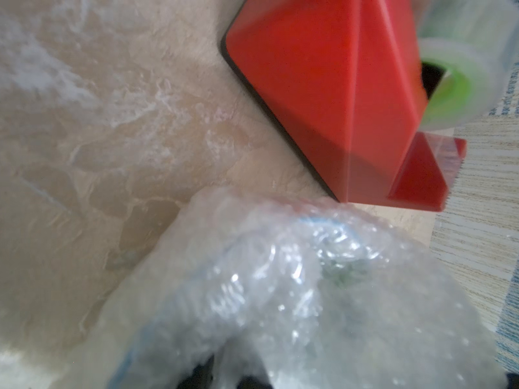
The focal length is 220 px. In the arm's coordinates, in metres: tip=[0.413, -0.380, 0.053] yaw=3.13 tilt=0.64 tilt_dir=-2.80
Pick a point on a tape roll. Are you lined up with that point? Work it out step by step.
Tape roll: pixel (470, 33)
Spot straight below the gripper: (197, 276)
Offset right in the image ≈ 0.065 m
Offset up in the image ≈ 0.101 m
Image right, in the arm's axes = (cos(yaw), sin(yaw)) = (cos(3.13), sin(3.13)) = (-1.000, 0.012)
Image up, in the arm's axes = (-sin(yaw), cos(yaw)) = (-0.012, -1.000)
Move = offset right × image right + offset up × image up = 0.065 × (-1.000, 0.012) + 0.101 × (-0.012, -1.000) = (-0.066, -0.100) m
Target = tip + move = (0.413, -0.380) + (-0.066, -0.100) = (0.347, -0.480) m
Distance to move = √((-0.066)² + (-0.100)²) = 0.120 m
Lined up (within 0.02 m)? 0.120 ≥ 0.02, so no
